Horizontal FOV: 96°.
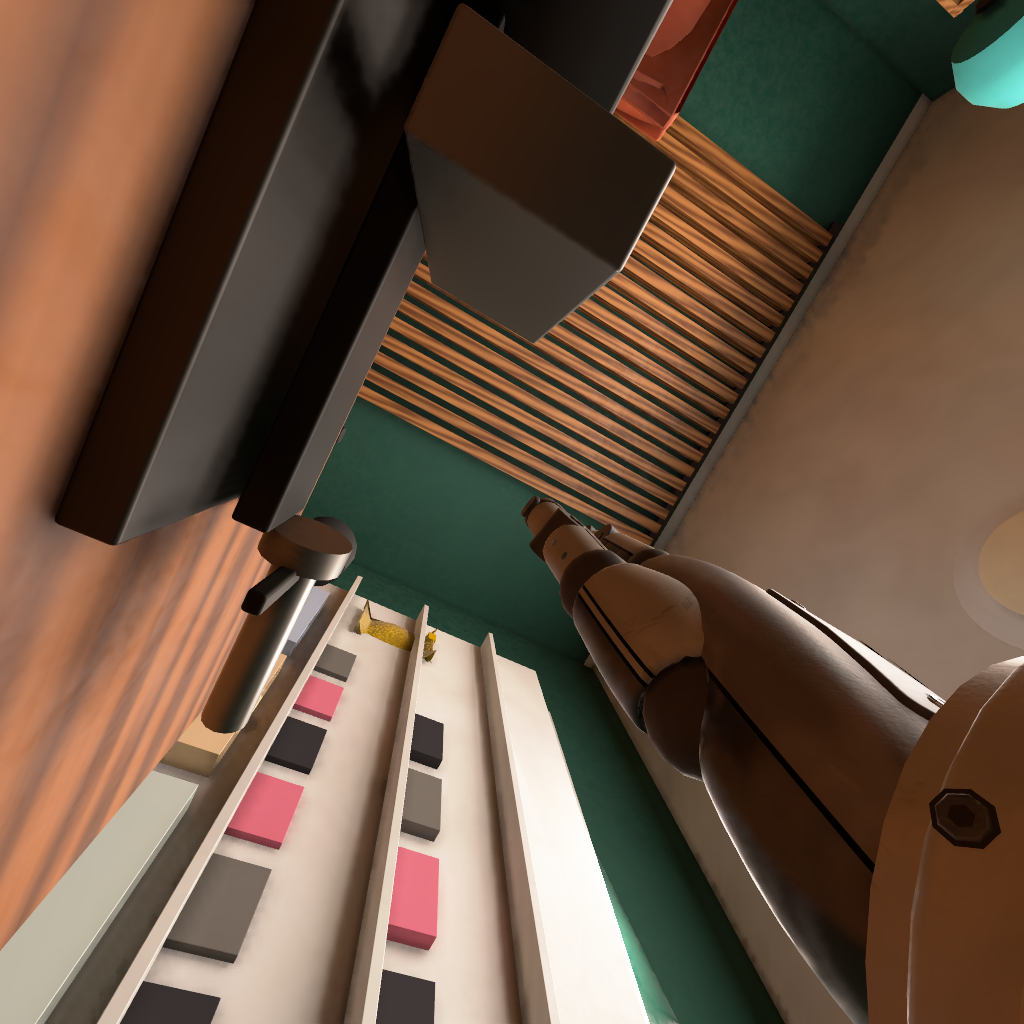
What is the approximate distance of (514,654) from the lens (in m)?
3.320

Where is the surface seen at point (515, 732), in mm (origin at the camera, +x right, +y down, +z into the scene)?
(15, 926, 1917)

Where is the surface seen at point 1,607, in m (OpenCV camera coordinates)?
(-0.147, 0.027, 0.131)

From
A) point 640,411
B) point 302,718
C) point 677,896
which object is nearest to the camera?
point 302,718

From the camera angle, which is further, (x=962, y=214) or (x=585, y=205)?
(x=962, y=214)

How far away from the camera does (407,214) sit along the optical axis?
17.6cm

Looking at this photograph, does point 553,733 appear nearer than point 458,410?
Yes

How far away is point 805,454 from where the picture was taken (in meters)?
2.759

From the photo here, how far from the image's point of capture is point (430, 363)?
3069 mm

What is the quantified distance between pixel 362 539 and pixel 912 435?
10.783 feet

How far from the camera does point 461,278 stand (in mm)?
233

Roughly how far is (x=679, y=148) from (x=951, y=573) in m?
2.938

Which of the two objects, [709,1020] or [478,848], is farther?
[709,1020]

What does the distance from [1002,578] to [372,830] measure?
86.23 inches

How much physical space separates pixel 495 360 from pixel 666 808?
288.0 cm

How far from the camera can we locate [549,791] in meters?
1.680

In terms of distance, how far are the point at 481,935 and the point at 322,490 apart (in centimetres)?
276.5

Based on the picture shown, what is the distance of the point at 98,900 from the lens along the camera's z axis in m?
0.756

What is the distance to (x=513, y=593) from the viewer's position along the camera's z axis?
359.4 cm

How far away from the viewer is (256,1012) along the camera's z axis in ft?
2.557

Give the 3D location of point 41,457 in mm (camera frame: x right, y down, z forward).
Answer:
(-123, -14, 119)

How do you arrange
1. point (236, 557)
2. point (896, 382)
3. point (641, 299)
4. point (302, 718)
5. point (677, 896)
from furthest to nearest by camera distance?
point (641, 299)
point (896, 382)
point (677, 896)
point (302, 718)
point (236, 557)

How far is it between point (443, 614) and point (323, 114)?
11.023 ft
